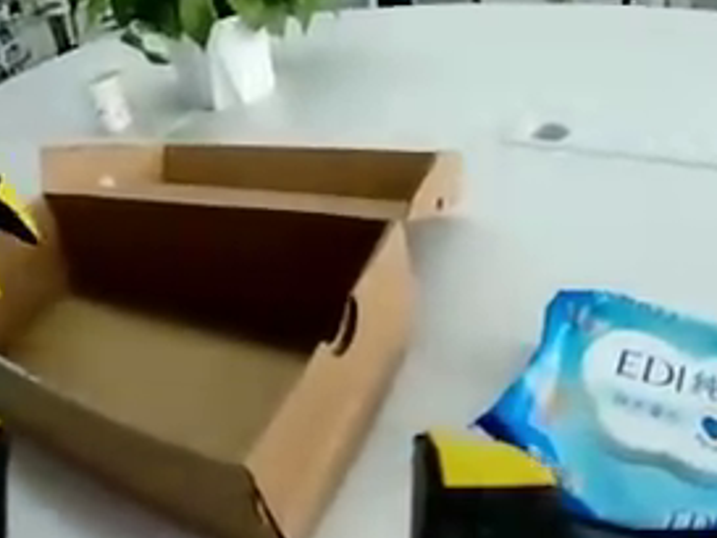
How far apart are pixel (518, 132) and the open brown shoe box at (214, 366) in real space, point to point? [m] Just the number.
0.38
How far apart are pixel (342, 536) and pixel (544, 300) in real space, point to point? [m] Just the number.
0.19
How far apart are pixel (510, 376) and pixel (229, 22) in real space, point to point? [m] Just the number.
0.59
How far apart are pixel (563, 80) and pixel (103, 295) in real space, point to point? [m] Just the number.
0.57
